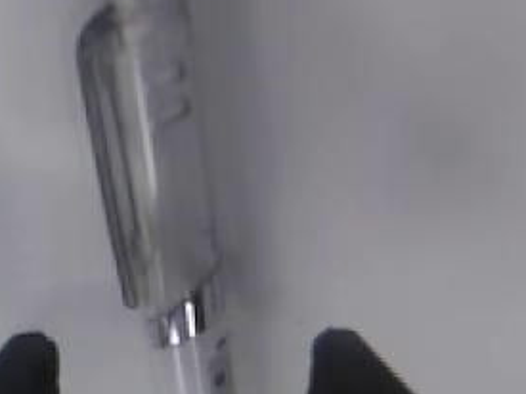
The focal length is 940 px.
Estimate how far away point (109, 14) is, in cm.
12.0
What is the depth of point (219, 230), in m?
0.138
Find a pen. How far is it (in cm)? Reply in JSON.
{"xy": [136, 44], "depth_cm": 12.0}
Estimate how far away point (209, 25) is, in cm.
12.8
